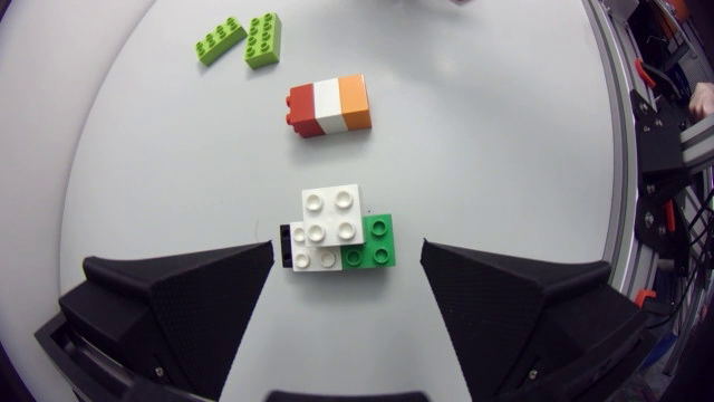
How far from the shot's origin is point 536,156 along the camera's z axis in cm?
16.8

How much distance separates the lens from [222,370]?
0.202 ft

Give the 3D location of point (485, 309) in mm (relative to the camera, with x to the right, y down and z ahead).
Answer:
(44, 40, 63)

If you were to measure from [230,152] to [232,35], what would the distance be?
0.144 metres

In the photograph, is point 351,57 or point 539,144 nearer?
point 539,144

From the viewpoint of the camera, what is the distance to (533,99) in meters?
0.177

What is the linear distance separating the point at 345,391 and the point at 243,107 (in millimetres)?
274

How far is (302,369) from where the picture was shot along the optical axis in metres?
0.168

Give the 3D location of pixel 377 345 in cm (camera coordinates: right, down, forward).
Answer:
(2.5, 12.5, 16.4)

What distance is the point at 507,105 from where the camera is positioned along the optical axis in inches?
7.13

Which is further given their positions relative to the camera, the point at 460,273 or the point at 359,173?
the point at 359,173

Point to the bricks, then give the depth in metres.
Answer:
(329,106), 0.173 metres

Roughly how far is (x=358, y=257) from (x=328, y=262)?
1.8 cm

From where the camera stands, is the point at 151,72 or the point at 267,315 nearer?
the point at 267,315

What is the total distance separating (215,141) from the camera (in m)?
0.224

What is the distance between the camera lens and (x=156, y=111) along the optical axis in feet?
0.843

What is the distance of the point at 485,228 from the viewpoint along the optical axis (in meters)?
0.167

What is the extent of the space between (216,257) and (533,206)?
213 mm
